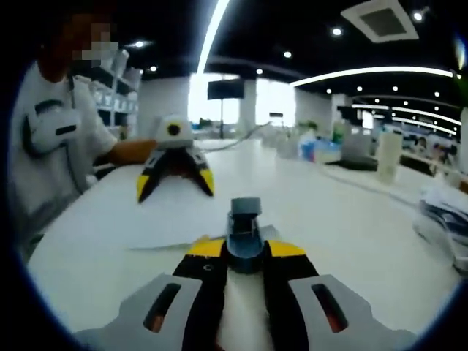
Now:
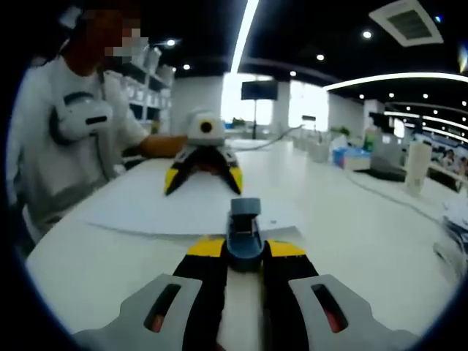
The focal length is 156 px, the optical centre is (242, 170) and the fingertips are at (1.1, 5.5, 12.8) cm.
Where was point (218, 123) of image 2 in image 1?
[186, 125]
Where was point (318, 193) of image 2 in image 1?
[291, 188]
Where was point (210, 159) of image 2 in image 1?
[179, 162]
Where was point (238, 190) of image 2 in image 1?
[209, 192]
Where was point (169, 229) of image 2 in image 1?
[145, 239]
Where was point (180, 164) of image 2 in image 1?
[150, 169]
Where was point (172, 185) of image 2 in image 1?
[144, 192]
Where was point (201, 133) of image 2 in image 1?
[169, 136]
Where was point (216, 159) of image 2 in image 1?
[185, 161]
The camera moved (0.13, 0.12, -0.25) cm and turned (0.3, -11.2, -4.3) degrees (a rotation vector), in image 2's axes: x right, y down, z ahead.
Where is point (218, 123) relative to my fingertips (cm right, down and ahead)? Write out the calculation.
Match in image 1: (186, 125)
Lens distortion: small
Corrected for the turn = (186, 125) rotated by (-0.3, 11.2, 4.3) degrees = (222, 125)
Disparity in x = 222 - 218 = 4 px, too small to triangulate
Depth by eye ~ 28.3 cm
Right of the camera ~ -4.6 cm
Down from the camera ~ -8.7 cm
From the fingertips = (right, down, depth) - fingertips = (-4.6, -8.7, 28.3) - (1.1, 5.5, 12.8) = (-5.7, -14.2, 15.5) cm
Would the fingertips close on that exact spot? no
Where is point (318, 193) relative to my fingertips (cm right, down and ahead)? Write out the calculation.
Match in image 1: (291, 188)
Lens distortion: small
Corrected for the turn = (291, 188) rotated by (-0.3, 11.2, 4.3) degrees = (325, 196)
Disparity in x = 325 - 318 = 7 px, too small to triangulate
Depth by eye ~ 24.7 cm
Right of the camera ~ 13.2 cm
Down from the camera ~ 4.1 cm
From the fingertips = (right, down, depth) - fingertips = (13.2, 4.1, 24.7) - (1.1, 5.5, 12.8) = (12.1, -1.4, 11.9) cm
Would the fingertips close on that exact spot? no
